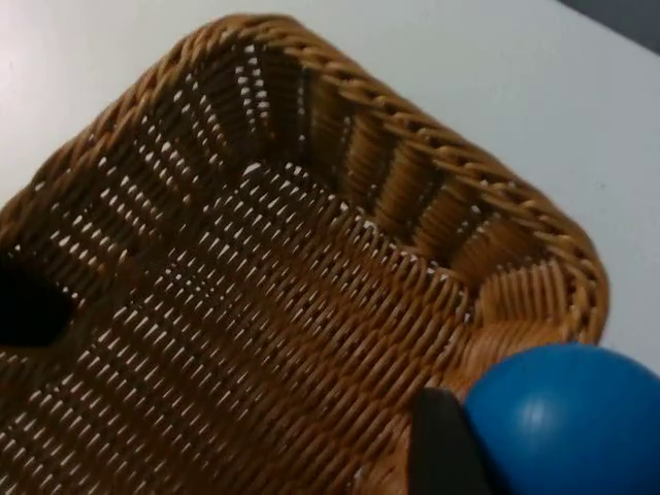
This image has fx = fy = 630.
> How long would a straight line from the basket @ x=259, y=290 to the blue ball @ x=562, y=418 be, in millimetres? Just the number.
250
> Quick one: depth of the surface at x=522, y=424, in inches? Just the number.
4.4
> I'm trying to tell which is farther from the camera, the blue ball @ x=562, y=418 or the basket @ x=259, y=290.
basket
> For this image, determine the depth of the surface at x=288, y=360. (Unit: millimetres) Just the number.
337
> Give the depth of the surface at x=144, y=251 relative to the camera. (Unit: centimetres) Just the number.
34.1
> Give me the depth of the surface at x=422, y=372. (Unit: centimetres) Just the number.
34.0
